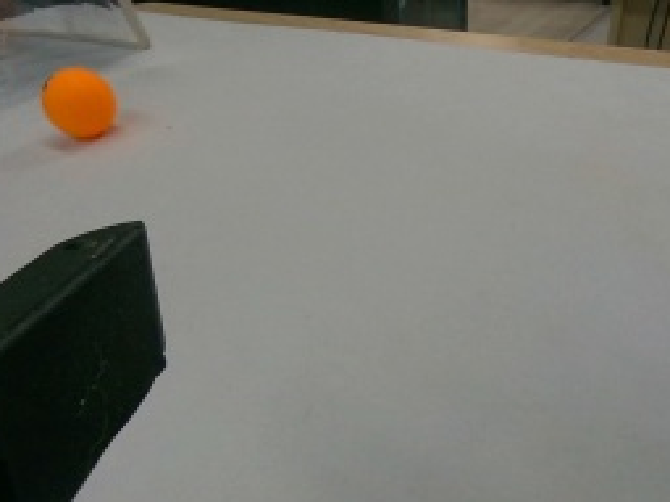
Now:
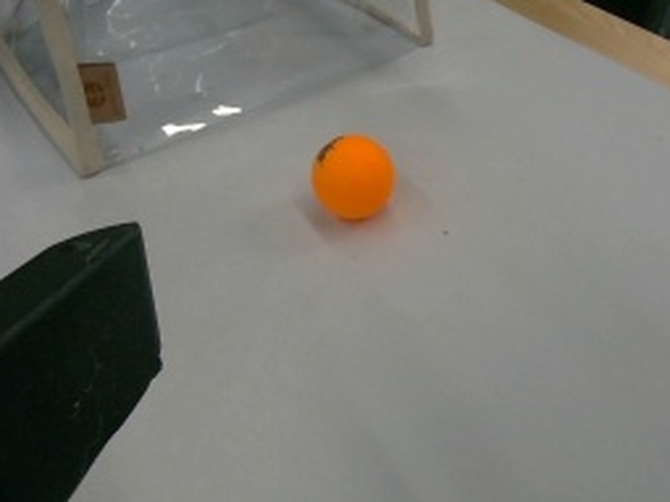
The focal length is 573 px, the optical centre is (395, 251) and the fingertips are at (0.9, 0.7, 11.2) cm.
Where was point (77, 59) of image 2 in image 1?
out of view
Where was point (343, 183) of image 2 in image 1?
[68, 101]
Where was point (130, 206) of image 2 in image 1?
out of view
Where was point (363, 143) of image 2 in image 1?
[82, 75]
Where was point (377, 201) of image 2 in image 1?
[104, 117]
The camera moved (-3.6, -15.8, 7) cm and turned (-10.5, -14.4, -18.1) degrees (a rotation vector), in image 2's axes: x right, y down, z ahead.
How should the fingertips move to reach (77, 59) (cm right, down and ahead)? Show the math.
Same point in image 1: out of view, so can't triangulate
Depth by eye ≈ 27.8 cm
Right of the camera ≈ -15.6 cm
Down from the camera ≈ -9.4 cm
Offset = (right, down, depth) − fingertips = (-15.6, -9.4, 27.8) − (0.9, 0.7, 11.2) = (-16.5, -10.1, 16.6) cm
Is that point where the fingertips would close? no
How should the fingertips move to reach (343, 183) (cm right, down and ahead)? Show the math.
Same point in image 1: (68, 101)
Lens distortion: small
With the camera's turn undone = (68, 101) rotated by (10.5, 14.4, 18.1) degrees = (294, -70)
Shift in y = -70 − 183 = -253 px
Pixels from centre = -70 − 251 = -321 px
Depth = (focal length × move down − pixels from centre × move ahead) / shift = (573 × (-15.8) − (-321) × 7) / (-253) = (-9053.4 − (-2247)) / (-253) = -6806.4 / (-253) = 26.9 cm
Right of the camera = (x − centre x) × depth / focal length = (343 − 395) × 26.9 / 573 = -2.4 cm
Down from the camera = (y − centre y) × depth / focal length = (183 − 251) × 26.9 / 573 = -3.2 cm
Offset = (right, down, depth) − fingertips = (-2.4, -3.2, 26.9) − (0.9, 0.7, 11.2) = (-3.3, -3.9, 15.7) cm
Is that point where the fingertips would close? no
